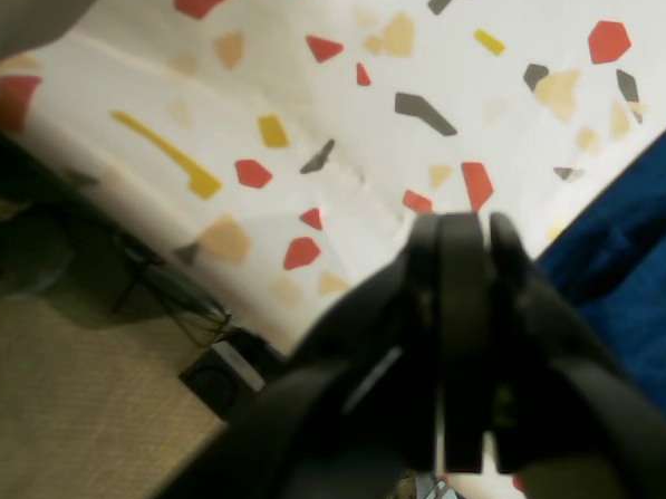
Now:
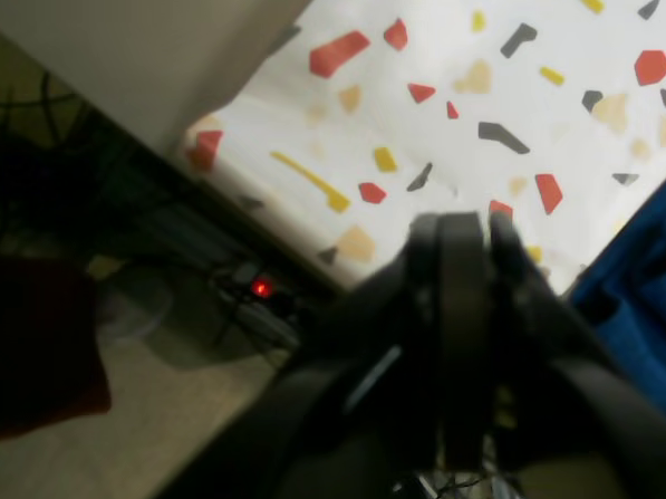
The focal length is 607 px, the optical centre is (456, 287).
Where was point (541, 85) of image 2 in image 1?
[476, 52]
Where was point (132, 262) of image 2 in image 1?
[28, 210]
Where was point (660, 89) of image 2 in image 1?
[617, 70]
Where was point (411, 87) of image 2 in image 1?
[310, 41]
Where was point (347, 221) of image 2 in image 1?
[216, 210]
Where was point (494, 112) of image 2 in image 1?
[416, 81]
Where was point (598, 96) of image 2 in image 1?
[543, 72]
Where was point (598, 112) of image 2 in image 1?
[542, 91]
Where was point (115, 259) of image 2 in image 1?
[11, 204]
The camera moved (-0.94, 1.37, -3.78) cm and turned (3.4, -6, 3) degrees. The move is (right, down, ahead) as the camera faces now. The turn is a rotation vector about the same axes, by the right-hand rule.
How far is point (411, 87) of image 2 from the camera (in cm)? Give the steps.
In image 1: (310, 41)
Lens distortion: small
With the camera's turn undone = (310, 41) rotated by (-3.4, 6, -3) degrees = (367, 92)
Disparity in x = 367 - 411 = -44 px
Pixels from centre = 367 - 456 = -89 px
Depth = (focal length * move right - pixels from centre * move ahead) / disparity = (607 * (-0.94) - (-89) * (-3.78)) / (-44) = (-570.58 - 336.42) / (-44) = -907 / (-44) = 20.6 cm
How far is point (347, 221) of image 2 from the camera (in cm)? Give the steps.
In image 1: (216, 210)
Lens distortion: small
With the camera's turn undone = (216, 210) rotated by (-3.4, 6, -3) degrees = (285, 259)
Disparity in x = 285 - 347 = -62 px
Pixels from centre = 285 - 456 = -171 px
Depth = (focal length * move right - pixels from centre * move ahead) / disparity = (607 * (-0.94) - (-171) * (-3.78)) / (-62) = (-570.58 - 646.38) / (-62) = -1216.96 / (-62) = 19.6 cm
